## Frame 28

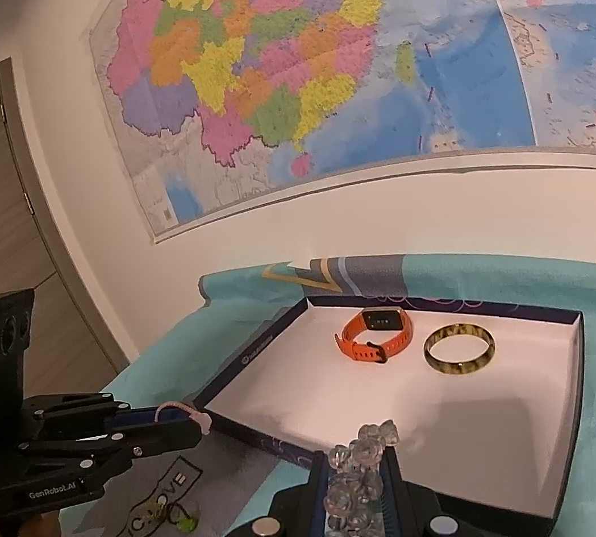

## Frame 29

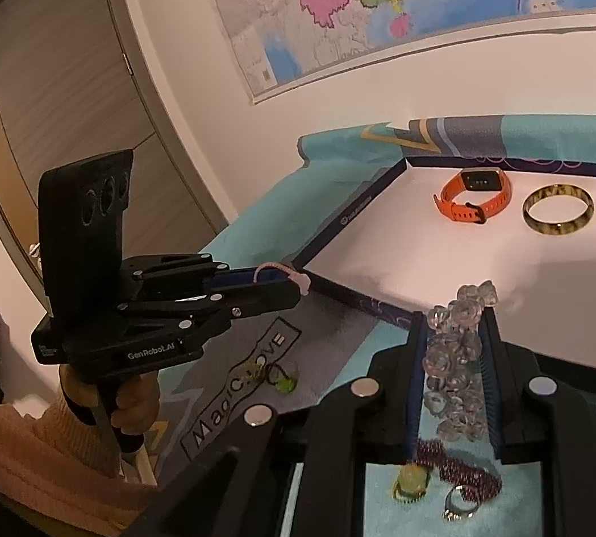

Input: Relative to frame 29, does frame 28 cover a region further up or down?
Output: Up.
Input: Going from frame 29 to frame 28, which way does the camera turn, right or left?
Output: Right.
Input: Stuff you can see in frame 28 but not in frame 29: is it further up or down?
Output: Up.
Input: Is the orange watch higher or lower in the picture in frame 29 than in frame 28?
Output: Higher.
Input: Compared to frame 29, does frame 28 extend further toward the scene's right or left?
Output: Right.
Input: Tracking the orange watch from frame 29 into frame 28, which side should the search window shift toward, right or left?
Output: Left.
